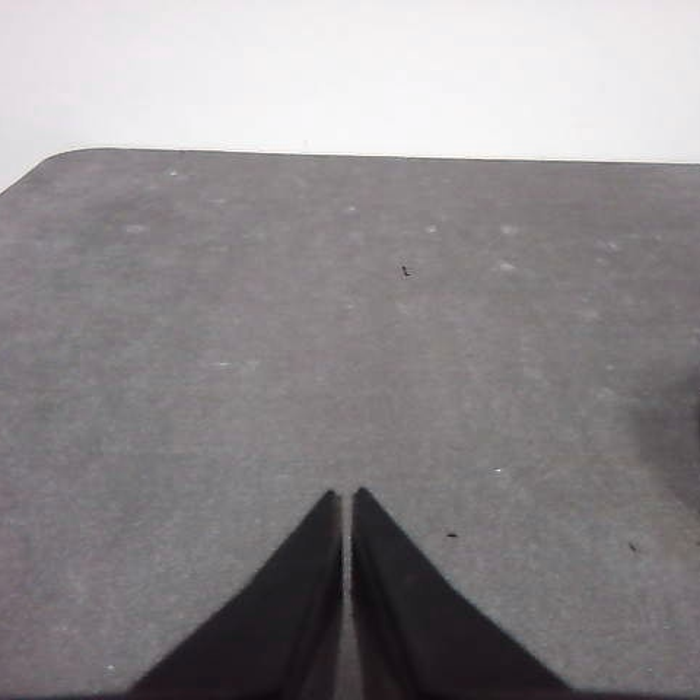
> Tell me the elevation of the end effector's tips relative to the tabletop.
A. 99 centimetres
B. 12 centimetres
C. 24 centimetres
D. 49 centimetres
B
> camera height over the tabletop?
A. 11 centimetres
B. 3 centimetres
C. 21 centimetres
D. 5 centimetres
C
